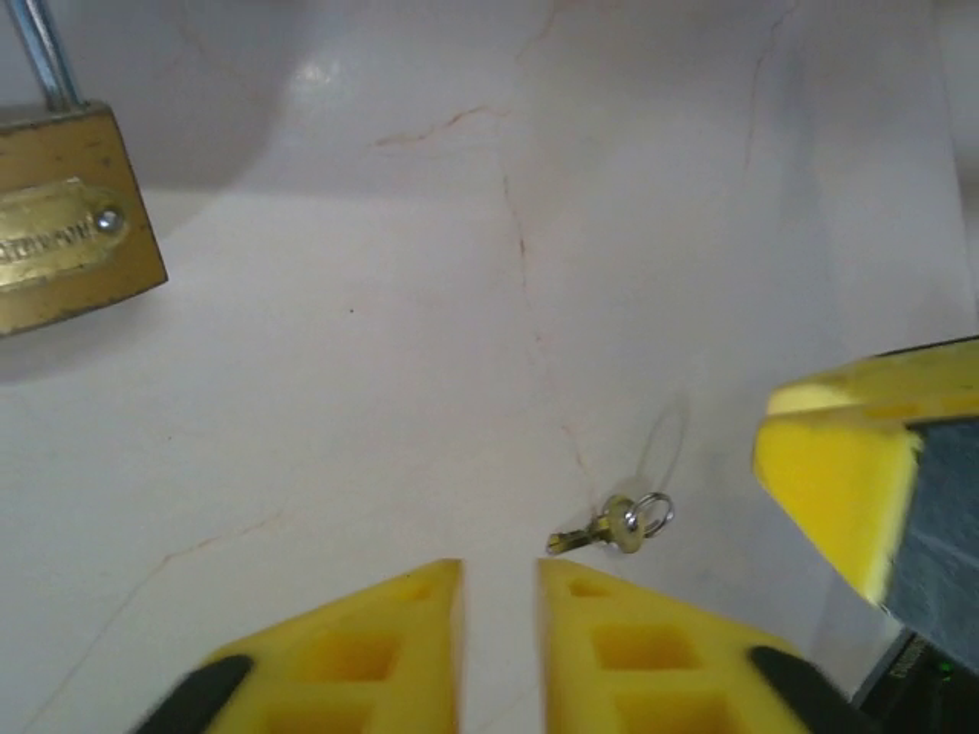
Suppose the key seen at [612, 528] were placed in the brass padlock seen at [61, 230]'s spot. Would it appear larger in the camera image than it does now?
=> Yes
Coming at the brass padlock seen at [61, 230] from the side opposite the key seen at [612, 528]: is that the left or right in the camera image?
=> Left
As the wrist camera sees it, which direction, right or left, brings the gripper toward contact with the brass padlock seen at [61, 230]?
=> Left
If a function returns true when its first argument is nearer the camera, does `check(the key seen at [612, 528], the brass padlock seen at [61, 230])` return true?
=> No
